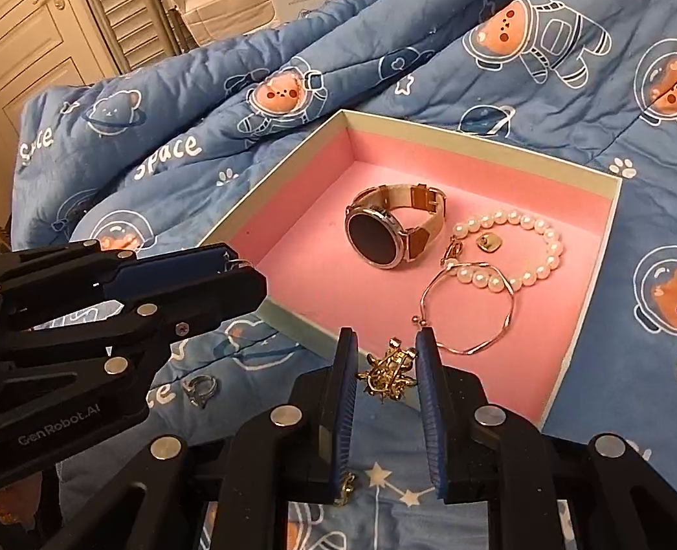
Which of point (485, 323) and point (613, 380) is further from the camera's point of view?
point (485, 323)

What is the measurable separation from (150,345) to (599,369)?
197 millimetres

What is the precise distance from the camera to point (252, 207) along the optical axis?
246 mm

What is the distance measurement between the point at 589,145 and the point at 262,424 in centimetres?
29.6

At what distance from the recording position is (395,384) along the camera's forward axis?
0.126 meters

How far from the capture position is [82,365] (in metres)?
0.089

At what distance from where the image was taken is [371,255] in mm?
237

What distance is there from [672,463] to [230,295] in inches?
8.39

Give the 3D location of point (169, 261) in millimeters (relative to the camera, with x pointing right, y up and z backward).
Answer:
(-70, 4, -154)

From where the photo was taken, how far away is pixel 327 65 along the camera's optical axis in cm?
30.3

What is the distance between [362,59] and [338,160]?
0.094m

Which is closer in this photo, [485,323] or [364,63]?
[485,323]

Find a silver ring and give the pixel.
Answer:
[200, 389]

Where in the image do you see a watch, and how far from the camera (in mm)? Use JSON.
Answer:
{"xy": [385, 226], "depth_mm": 216}

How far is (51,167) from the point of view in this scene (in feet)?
0.973

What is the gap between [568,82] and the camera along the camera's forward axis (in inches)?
9.25

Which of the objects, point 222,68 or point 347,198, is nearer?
point 347,198

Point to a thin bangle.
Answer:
[472, 314]

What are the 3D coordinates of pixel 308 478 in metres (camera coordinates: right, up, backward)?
(-0.007, -0.040, -0.071)

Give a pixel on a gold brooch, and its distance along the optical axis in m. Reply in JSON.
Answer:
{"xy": [388, 371], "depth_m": 0.126}

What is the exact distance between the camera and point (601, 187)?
0.185 meters

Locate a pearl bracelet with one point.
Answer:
(521,248)
